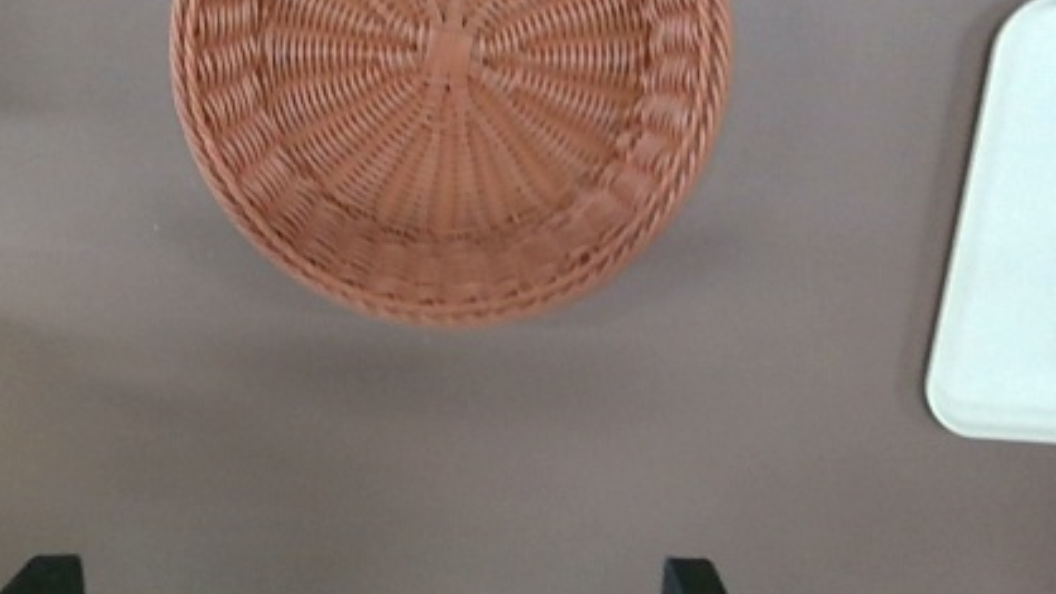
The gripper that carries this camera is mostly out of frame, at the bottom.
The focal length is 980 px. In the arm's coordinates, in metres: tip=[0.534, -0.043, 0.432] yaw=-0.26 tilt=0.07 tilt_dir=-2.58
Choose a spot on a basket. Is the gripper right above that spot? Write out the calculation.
Basket: at (453, 34)
Spot straight below the gripper: (463, 192)
Gap right in the image: about -0.005 m
Gap up in the image: about 0.091 m
Image right, in the arm's axes = (cos(yaw), sin(yaw)) = (cos(-0.26), sin(-0.26)) = (0.966, -0.257)
Image up, in the arm's axes = (-sin(yaw), cos(yaw)) = (0.257, 0.966)
Move = gap right * image right + gap up * image up = -0.005 * (0.966, -0.257) + 0.091 * (0.257, 0.966) = (0.019, 0.089) m
New position = tip + move = (0.534, -0.043) + (0.019, 0.089) = (0.553, 0.046) m
Distance to move = sqrt(0.019^2 + 0.089^2) = 0.091 m
Lined up (within 0.02 m)? 0.091 >= 0.02, so no
